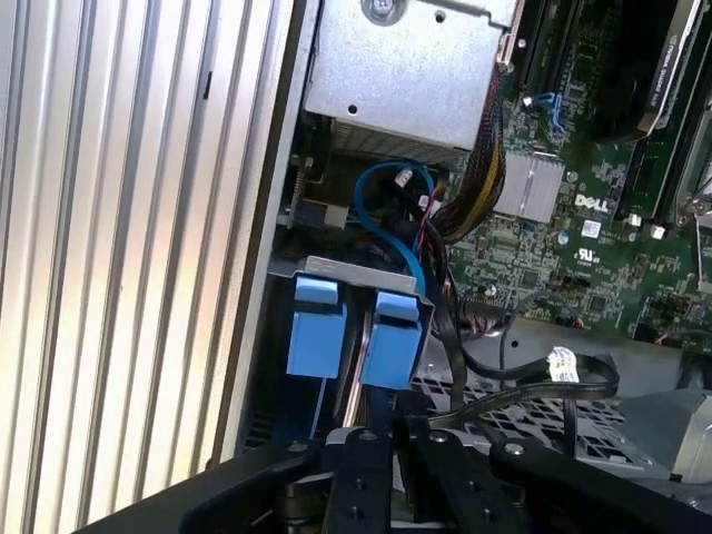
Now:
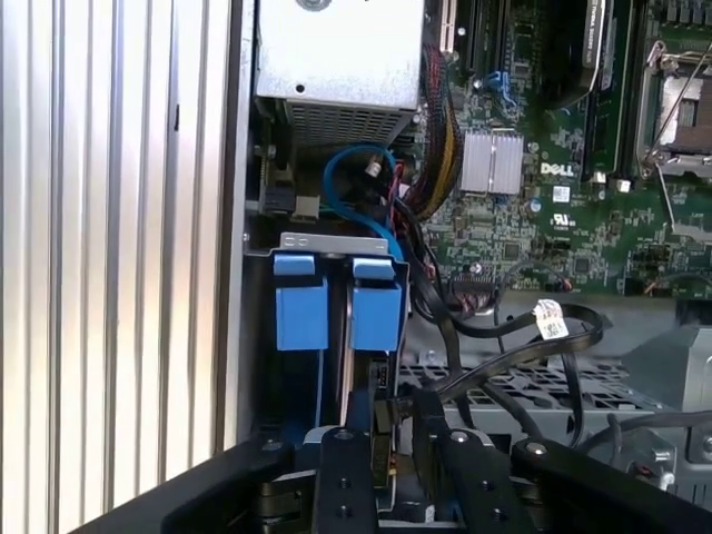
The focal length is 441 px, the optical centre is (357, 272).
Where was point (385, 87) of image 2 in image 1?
[444, 121]
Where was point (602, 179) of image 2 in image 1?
[637, 222]
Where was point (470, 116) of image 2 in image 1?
[513, 134]
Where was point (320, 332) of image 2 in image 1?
[332, 360]
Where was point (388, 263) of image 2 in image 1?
[414, 302]
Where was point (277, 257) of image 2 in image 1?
[300, 280]
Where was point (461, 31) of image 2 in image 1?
[521, 43]
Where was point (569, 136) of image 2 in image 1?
[611, 170]
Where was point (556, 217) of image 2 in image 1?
[581, 252]
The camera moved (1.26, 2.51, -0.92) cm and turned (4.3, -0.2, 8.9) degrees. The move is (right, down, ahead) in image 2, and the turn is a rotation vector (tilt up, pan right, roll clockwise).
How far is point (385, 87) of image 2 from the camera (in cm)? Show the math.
Match in image 1: (444, 121)
Lens distortion: small
With the camera's turn undone = (444, 121) rotated by (-4.3, 0.2, -8.9) degrees = (422, 146)
Shift in y = 146 - 87 = 59 px
Pixels from centre = 146 - 272 = -126 px
Depth = (focal length * move down - pixels from centre * move ahead) / shift = (441 * 2.51 - (-126) * (-0.92)) / 59 = (1106.91 - 115.92) / 59 = 990.99 / 59 = 16.8 cm
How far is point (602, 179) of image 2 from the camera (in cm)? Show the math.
Match in image 1: (637, 222)
Lens distortion: small
With the camera's turn undone = (637, 222) rotated by (-4.3, 0.2, -8.9) degrees = (628, 213)
Shift in y = 213 - 179 = 34 px
Pixels from centre = 213 - 272 = -59 px
Depth = (focal length * move down - pixels from centre * move ahead) / shift = (441 * 2.51 - (-59) * (-0.92)) / 34 = (1106.91 - 54.28) / 34 = 1052.63 / 34 = 31.0 cm
